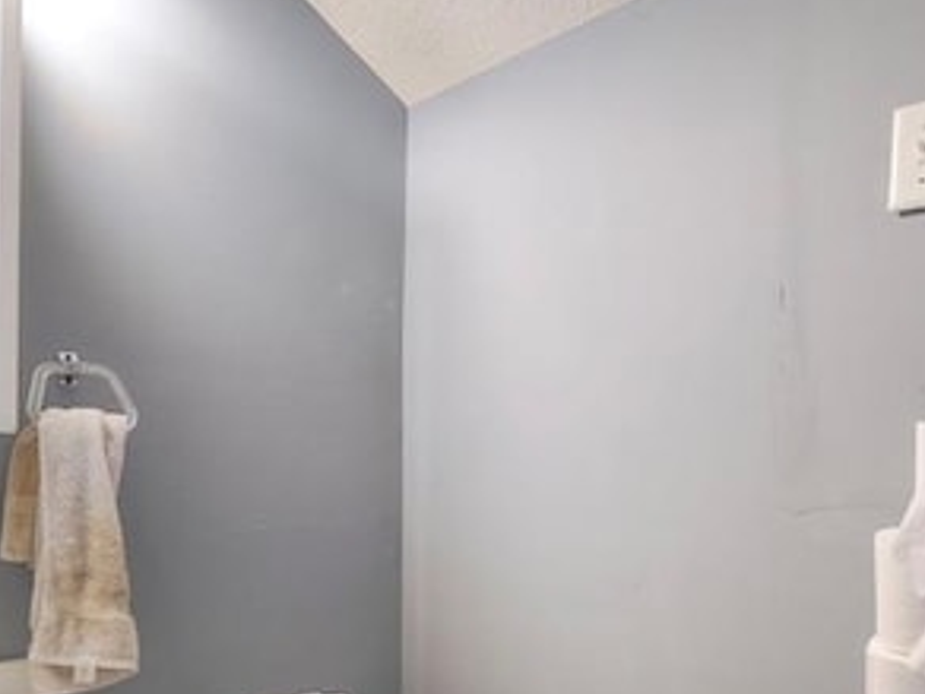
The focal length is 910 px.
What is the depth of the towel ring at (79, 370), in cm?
137.8
